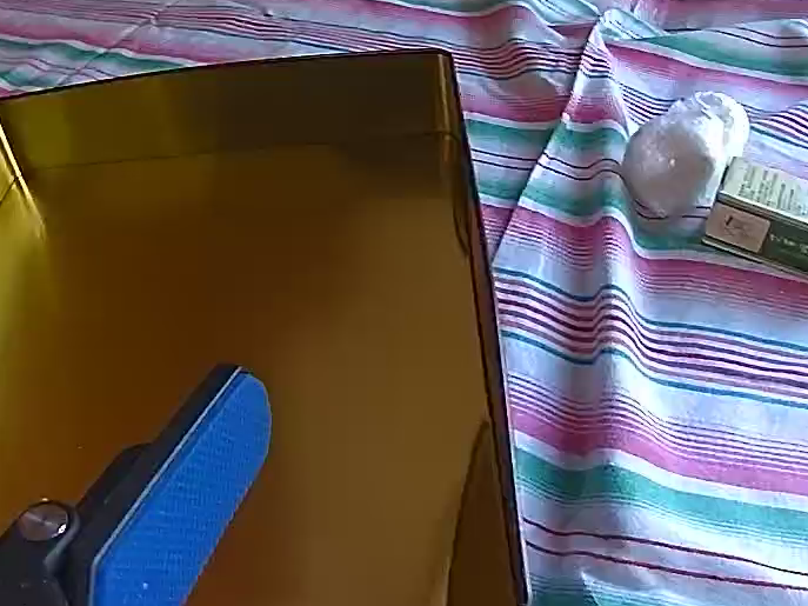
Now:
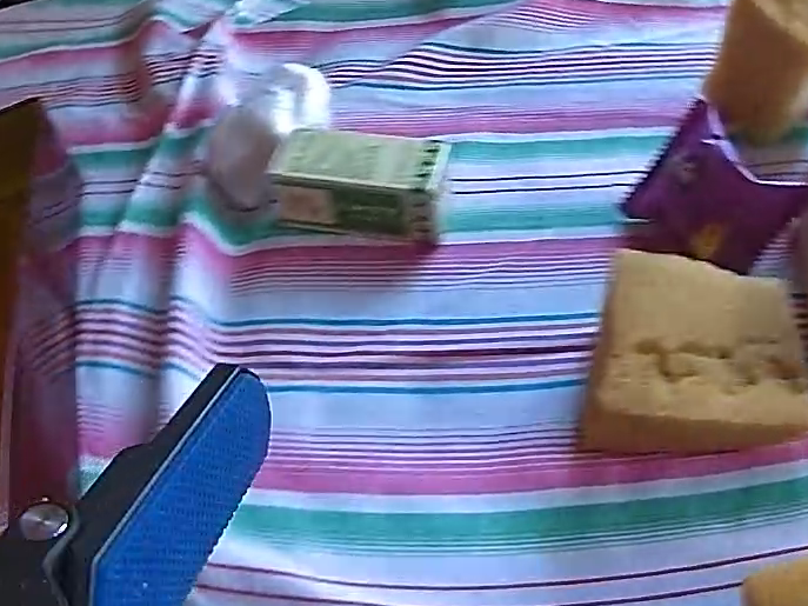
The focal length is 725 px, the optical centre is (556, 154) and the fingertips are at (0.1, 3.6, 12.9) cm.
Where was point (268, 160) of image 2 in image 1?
[695, 178]
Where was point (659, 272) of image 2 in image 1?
out of view
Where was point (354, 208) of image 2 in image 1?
[784, 242]
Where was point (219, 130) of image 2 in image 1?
[640, 136]
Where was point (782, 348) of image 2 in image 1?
out of view
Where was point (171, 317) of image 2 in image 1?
[608, 304]
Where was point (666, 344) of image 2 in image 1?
out of view
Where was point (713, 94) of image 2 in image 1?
out of view
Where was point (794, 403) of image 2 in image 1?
out of view
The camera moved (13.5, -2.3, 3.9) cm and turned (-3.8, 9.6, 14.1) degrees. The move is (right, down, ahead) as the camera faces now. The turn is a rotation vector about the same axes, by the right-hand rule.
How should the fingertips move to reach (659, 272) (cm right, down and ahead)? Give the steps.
Same point in image 1: out of view, so can't triangulate
Estimated depth ≈ 23.5 cm
Right of the camera = (x - centre x) × depth / focal length = (659 - 556) × 23.5 / 725 = 3.3 cm
Down from the camera = (y - centre y) × depth / focal length = (272 - 154) × 23.5 / 725 = 3.8 cm
From the fingertips = (right, down, depth) - fingertips = (3.3, 3.8, 23.5) - (0.1, 3.6, 12.9) = (3.2, 0.2, 10.6) cm
If I closed now, would that point be between the fingertips? no
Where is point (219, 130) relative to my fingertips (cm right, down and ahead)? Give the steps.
Same point in image 1: (640, 136)
Lens distortion: too large to triangulate
Estimated depth ≈ 31.0 cm
Right of the camera ≈ -15.7 cm
Down from the camera ≈ -1.2 cm
From the fingertips = (right, down, depth) - fingertips = (-15.7, -1.2, 31.0) - (0.1, 3.6, 12.9) = (-15.8, -4.8, 18.1) cm
If I closed now, would that point be between the fingertips? no
